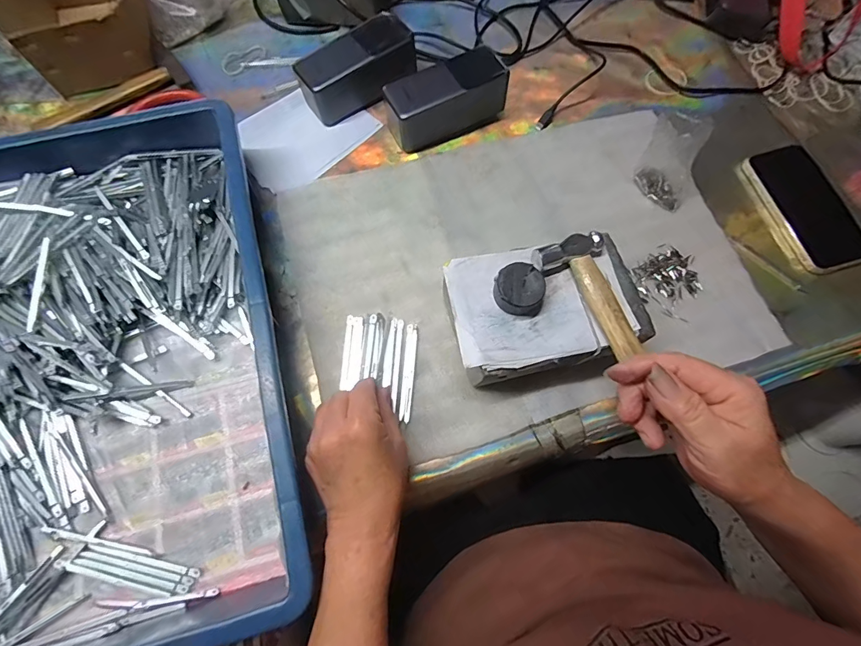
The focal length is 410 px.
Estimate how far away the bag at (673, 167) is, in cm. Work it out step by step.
Edge pixels: (681, 113), (659, 208)
True size ≈ 9.8 cm
Apparent size = √((681 − 659)² + (208 − 113)²) = 98 px
Depth = focal length × true size / apparent size = 410 × 9.8 / 98 = 41.0 cm
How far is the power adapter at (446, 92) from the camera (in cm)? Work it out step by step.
Edge pixels: (388, 125), (509, 74)
True size ≈ 14.6 cm
Apparent size = √((509 − 388)² + (125 − 74)²) = 131 px
Depth = focal length × true size / apparent size = 410 × 14.6 / 131 = 45.7 cm
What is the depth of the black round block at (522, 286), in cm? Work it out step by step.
Edge pixels: (519, 261), (519, 316)
True size ≈ 4.4 cm
Apparent size = 316 − 261 = 55 px
Depth = focal length × true size / apparent size = 410 × 4.4 / 55 = 32.8 cm
